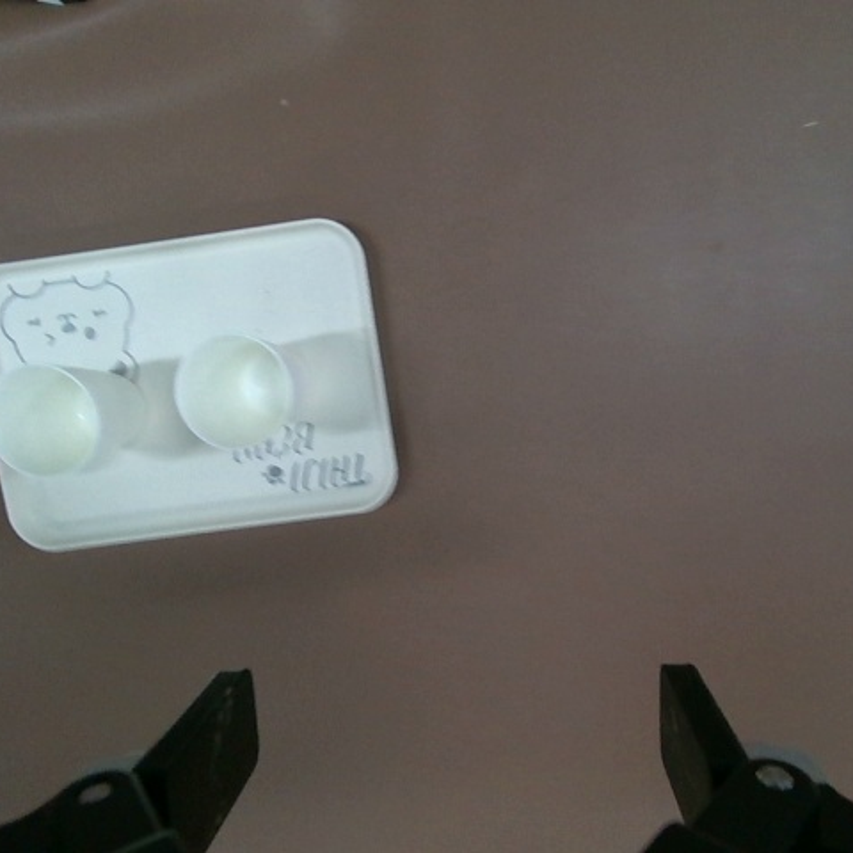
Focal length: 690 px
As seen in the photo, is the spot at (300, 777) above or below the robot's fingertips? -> below
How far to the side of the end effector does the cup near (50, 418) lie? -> left 28.7 cm
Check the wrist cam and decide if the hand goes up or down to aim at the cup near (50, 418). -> up
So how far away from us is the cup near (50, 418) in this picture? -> 45.2 cm
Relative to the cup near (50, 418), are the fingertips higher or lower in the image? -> lower
